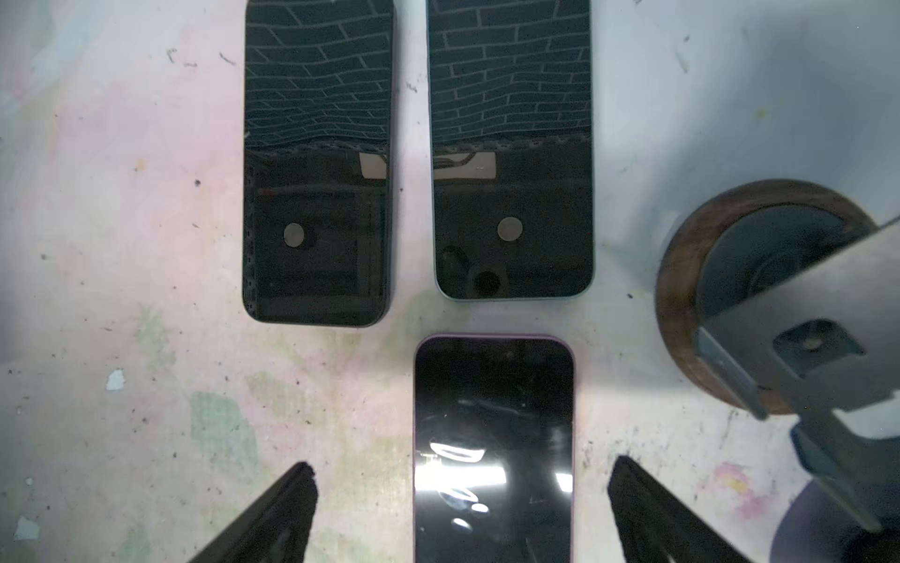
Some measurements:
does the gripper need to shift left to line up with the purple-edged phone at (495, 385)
No
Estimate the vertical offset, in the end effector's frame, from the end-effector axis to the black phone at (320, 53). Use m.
0.115 meters up
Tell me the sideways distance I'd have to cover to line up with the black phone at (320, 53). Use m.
0.062 meters to the left
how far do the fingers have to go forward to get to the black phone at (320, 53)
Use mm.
118 millimeters
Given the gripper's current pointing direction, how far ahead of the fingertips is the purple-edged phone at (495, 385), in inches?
1.9 inches
